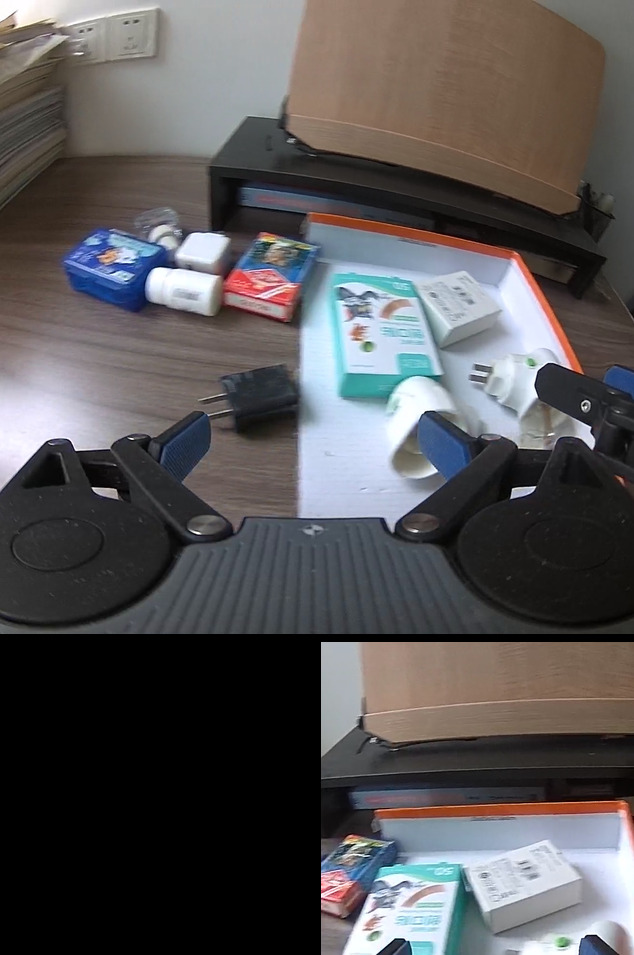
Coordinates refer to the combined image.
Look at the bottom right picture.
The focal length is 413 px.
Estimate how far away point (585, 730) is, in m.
0.383
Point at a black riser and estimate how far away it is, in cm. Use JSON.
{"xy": [547, 774], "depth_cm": 36.0}
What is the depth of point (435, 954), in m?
0.254
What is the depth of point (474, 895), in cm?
33.2
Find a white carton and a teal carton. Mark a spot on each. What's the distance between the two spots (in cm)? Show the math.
White carton: at (525, 885), depth ~ 30.3 cm
Teal carton: at (415, 923), depth ~ 27.7 cm
Gap across the image ~ 8.1 cm
Depth gap = 30.3 - 27.7 = 2.6 cm
Distance = sqrt(gap across the image**2 + depth gap**2) = sqrt(8.1**2 + 2.6**2) = 8.5 cm
